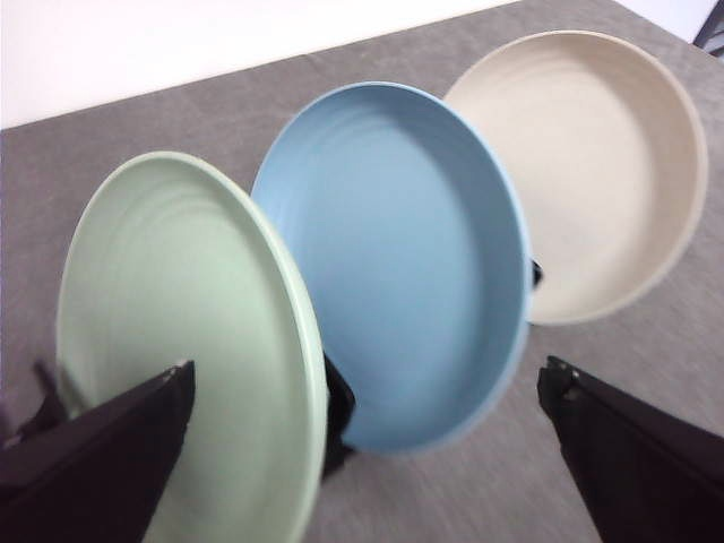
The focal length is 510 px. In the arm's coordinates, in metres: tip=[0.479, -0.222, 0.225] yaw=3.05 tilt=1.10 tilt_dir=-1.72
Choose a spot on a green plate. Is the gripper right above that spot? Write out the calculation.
Green plate: pixel (180, 328)
Spot straight below the gripper: below the picture
Gap right in the picture: about -0.084 m
Gap up in the picture: about 0.082 m
Picture right, in the arm's axes = (cos(yaw), sin(yaw)) = (cos(3.05), sin(3.05)) = (-0.996, 0.091)
Picture up, in the arm's axes = (-sin(yaw), cos(yaw)) = (-0.091, -0.996)
Move = gap right * picture right + gap up * picture up = -0.084 * (-0.996, 0.091) + 0.082 * (-0.091, -0.996) = (0.076, -0.089) m
New position = tip + move = (0.479, -0.222) + (0.076, -0.089) = (0.555, -0.311) m
Distance to move = sqrt(0.076^2 + (-0.089)^2) = 0.117 m
Lined up (within 0.02 m)? 0.117 >= 0.02, so no
